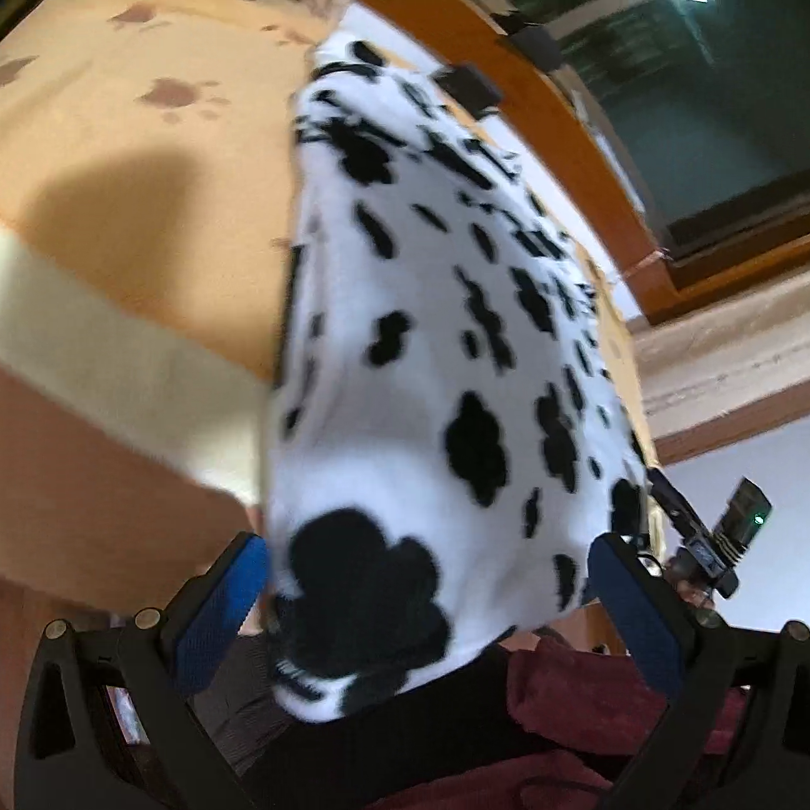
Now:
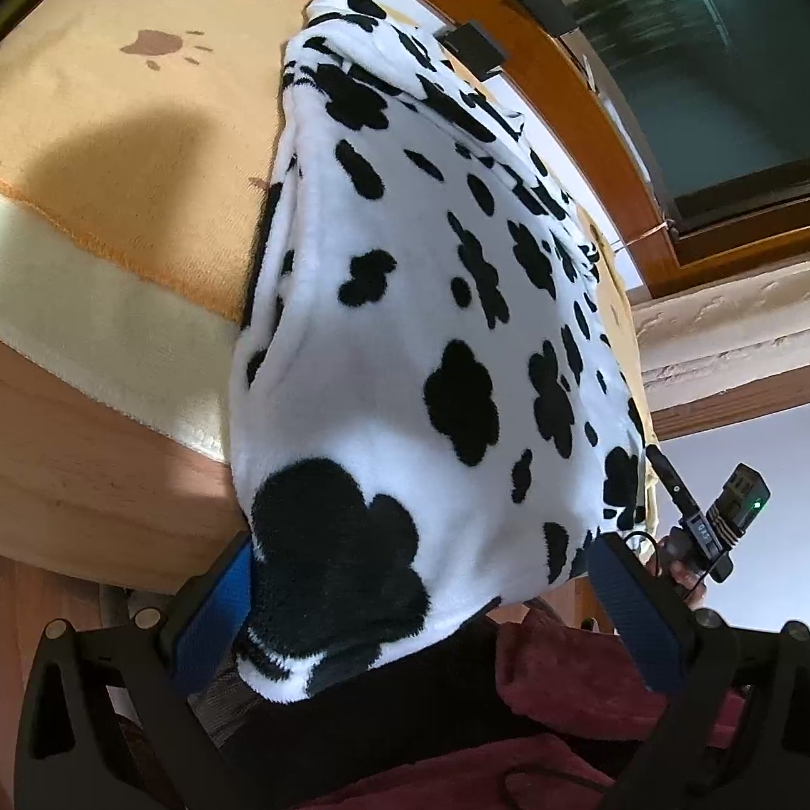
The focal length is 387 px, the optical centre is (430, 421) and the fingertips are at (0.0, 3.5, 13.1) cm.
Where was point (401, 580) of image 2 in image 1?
[424, 613]
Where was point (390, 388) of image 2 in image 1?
[413, 440]
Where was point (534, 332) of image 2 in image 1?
[538, 376]
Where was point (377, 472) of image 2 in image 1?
[402, 517]
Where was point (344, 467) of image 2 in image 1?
[372, 513]
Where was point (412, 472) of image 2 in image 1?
[433, 515]
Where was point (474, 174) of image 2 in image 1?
[476, 223]
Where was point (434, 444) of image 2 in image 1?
[452, 489]
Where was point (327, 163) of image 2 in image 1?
[346, 225]
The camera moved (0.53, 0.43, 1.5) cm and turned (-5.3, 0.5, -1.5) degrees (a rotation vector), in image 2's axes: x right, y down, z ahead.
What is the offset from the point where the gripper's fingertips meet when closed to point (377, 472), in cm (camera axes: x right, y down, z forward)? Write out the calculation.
Match in image 1: (402, 517)
Lens distortion: small
With the camera's turn undone = (402, 517) rotated by (5.3, -0.5, 1.5) degrees = (397, 479)
Disparity in x = 397 − 377 = 20 px
Pixels from centre = 397 − 430 = -33 px
Depth = (focal length × move right − pixels from centre × move ahead) ÷ disparity = (387 × 0.53 − (-33) × 1.5) ÷ 20 = (205.11 − (-49.5)) ÷ 20 = 254.61 ÷ 20 = 12.7 cm
Right of the camera = (x − centre x) × depth ÷ focal length = (377 − 430) × 12.7 ÷ 387 = -1.7 cm
Down from the camera = (y − centre y) × depth ÷ focal length = (472 − 421) × 12.7 ÷ 387 = 1.7 cm
From the fingertips = (right, down, depth) − fingertips = (-1.7, 1.7, 12.7) − (0.0, 3.5, 13.1) = (-1.7, -1.8, -0.4) cm
Between the fingers? maybe
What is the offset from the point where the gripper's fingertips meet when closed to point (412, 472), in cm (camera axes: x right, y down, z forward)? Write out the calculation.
Match in image 1: (433, 515)
Lens distortion: small
With the camera's turn undone = (433, 515) rotated by (5.3, -0.5, 1.5) degrees = (428, 478)
Disparity in x = 428 − 412 = 16 px
Pixels from centre = 428 − 430 = -2 px
Depth = (focal length × move right − pixels from centre × move ahead) ÷ disparity = (387 × 0.53 − (-2) × 1.5) ÷ 16 = (205.11 − (-3)) ÷ 16 = 208.11 ÷ 16 = 13.0 cm
Right of the camera = (x − centre x) × depth ÷ focal length = (412 − 430) × 13.0 ÷ 387 = -0.6 cm
Down from the camera = (y − centre y) × depth ÷ focal length = (472 − 421) × 13.0 ÷ 387 = 1.7 cm
From the fingertips = (right, down, depth) − fingertips = (-0.6, 1.7, 13.0) − (0.0, 3.5, 13.1) = (-0.6, -1.8, -0.1) cm
Between the fingers? maybe
